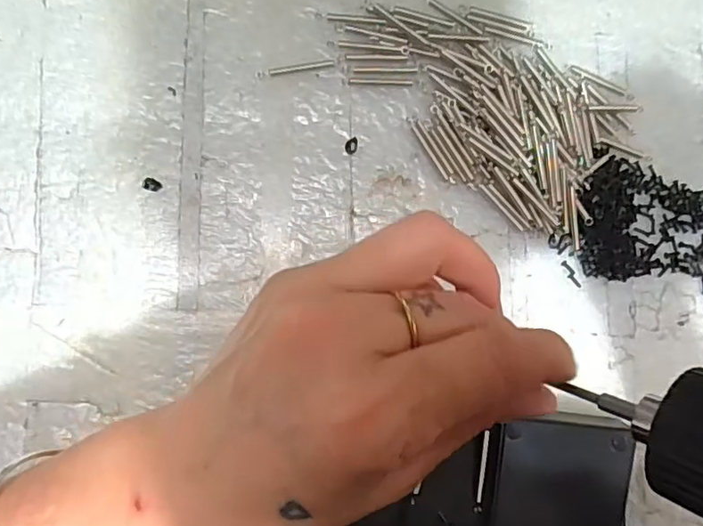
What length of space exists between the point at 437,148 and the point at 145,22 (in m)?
0.15

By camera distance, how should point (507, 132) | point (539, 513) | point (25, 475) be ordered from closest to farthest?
point (25, 475) → point (539, 513) → point (507, 132)

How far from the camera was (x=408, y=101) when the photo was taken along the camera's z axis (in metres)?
0.27

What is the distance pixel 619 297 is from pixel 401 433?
0.19m

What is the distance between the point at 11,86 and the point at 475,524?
0.924ft

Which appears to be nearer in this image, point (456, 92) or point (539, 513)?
point (539, 513)

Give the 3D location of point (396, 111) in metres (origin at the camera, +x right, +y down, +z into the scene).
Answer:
(0.022, -0.074, 0.272)

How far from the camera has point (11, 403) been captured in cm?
23.8

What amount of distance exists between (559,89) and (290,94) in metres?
0.13

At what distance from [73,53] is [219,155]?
3.16 inches

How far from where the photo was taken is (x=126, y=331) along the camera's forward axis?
246mm

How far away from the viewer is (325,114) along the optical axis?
26.7 cm

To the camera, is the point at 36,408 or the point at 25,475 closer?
the point at 25,475

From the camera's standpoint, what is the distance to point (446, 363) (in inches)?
5.07

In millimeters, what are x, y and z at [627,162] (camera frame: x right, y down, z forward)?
(140, -51, 279)

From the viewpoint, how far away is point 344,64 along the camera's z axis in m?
0.27

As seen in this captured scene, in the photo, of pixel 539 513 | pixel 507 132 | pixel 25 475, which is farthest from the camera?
pixel 507 132

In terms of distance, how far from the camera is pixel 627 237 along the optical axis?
27.4 cm

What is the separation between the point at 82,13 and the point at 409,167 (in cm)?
16.8

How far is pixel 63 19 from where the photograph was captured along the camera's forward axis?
26.1 cm

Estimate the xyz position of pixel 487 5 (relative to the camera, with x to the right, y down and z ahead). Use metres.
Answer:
(0.069, -0.129, 0.281)

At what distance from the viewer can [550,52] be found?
281 mm
